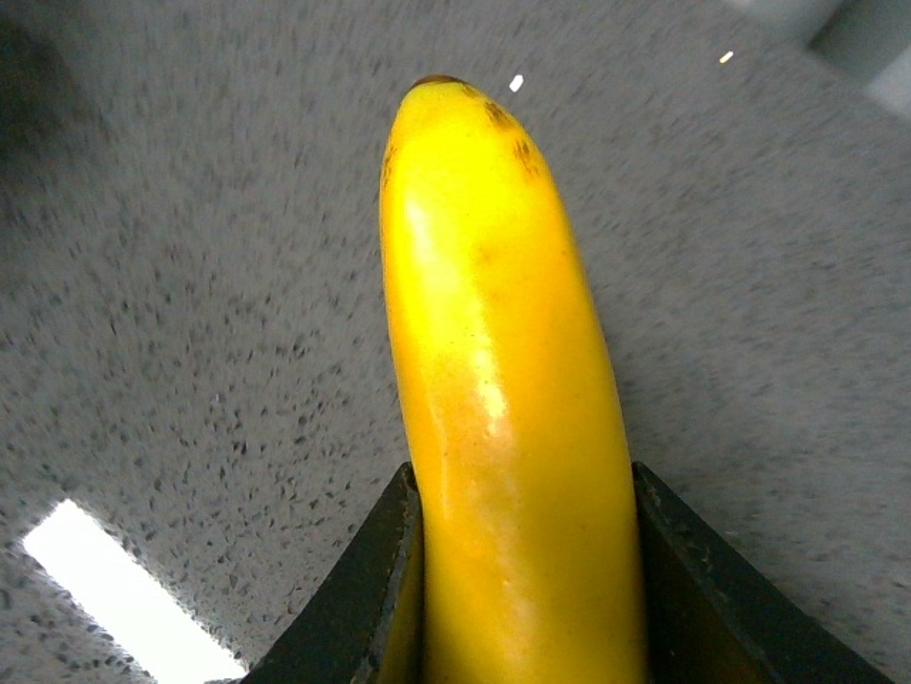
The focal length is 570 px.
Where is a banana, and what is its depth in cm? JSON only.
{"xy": [507, 412], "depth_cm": 7.7}
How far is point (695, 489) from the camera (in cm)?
15.3
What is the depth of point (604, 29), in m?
0.212
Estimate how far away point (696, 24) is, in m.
0.217
